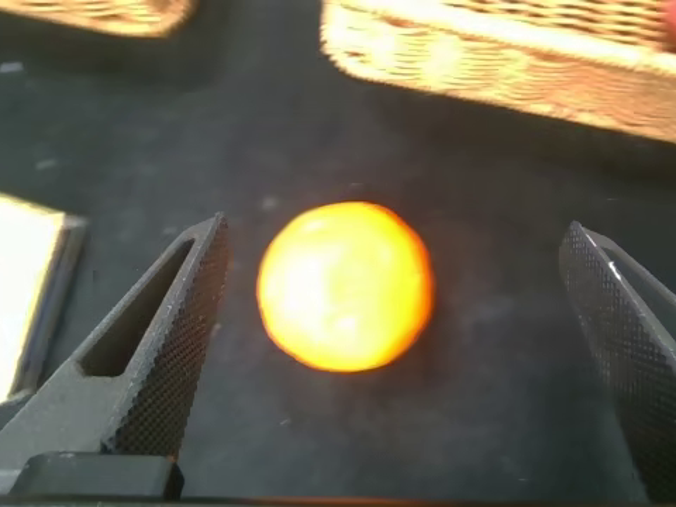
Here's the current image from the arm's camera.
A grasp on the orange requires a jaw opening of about three inches.
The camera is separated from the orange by seven inches.
